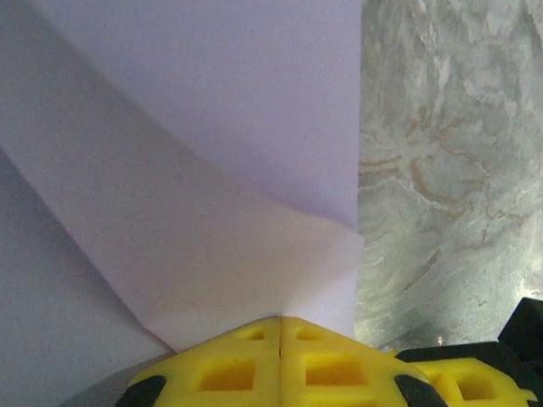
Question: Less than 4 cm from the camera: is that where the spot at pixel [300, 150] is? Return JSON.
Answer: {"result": false}

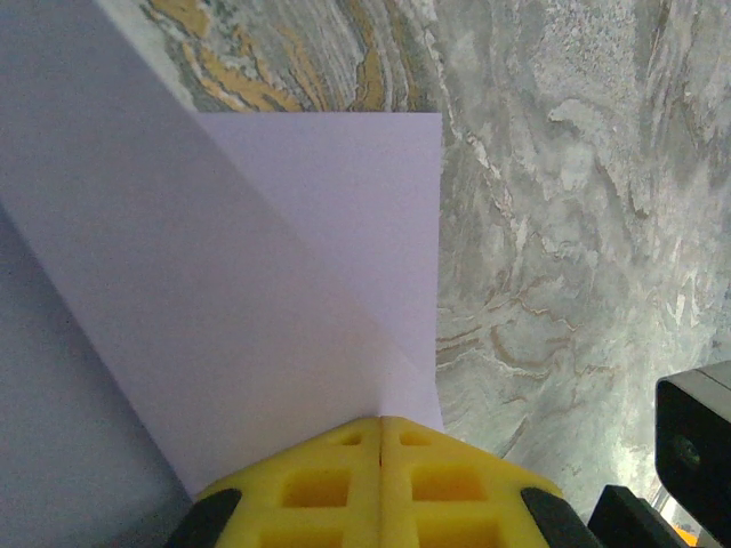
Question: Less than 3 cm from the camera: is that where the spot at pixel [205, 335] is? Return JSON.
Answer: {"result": false}

